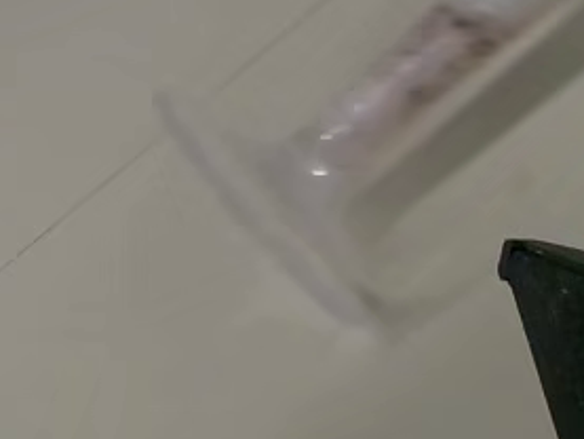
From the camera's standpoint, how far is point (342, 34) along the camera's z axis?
26.0 cm

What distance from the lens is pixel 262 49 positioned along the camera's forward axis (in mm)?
281

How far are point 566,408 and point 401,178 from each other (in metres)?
0.13

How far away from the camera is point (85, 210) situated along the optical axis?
11.60 inches

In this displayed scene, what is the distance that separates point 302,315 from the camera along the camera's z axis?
8.54 inches

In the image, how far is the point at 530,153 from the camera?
0.21m

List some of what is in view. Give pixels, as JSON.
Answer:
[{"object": "glass", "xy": [488, 3]}]

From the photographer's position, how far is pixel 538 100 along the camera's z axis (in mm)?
213

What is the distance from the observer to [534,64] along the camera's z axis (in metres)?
0.22

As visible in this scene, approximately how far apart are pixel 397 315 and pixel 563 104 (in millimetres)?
63

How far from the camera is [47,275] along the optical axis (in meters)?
0.29

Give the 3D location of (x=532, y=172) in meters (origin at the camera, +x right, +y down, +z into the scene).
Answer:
(0.055, -0.011, 0.206)

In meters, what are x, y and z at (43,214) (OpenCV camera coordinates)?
(-0.094, -0.002, 0.307)

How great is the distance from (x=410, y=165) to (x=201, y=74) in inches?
4.00
